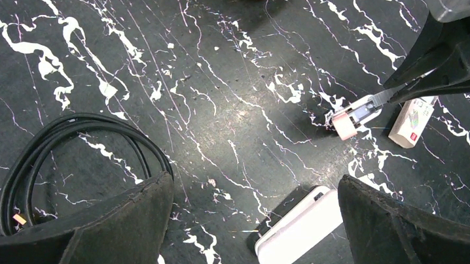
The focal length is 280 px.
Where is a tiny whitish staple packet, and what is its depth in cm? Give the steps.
Position in the image: (417, 110)
Edges: (400, 112), (425, 125)
Size in the image = sqrt((425 - 400)^2 + (125 - 112)^2) = 28 px
Actual size: about 3.2 cm
Distance from the camera = focal length * actual size / size in the image = 280 * 3.2 / 28 = 32.0 cm
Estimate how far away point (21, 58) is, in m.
0.277
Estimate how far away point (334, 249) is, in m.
0.318
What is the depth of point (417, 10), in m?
0.362
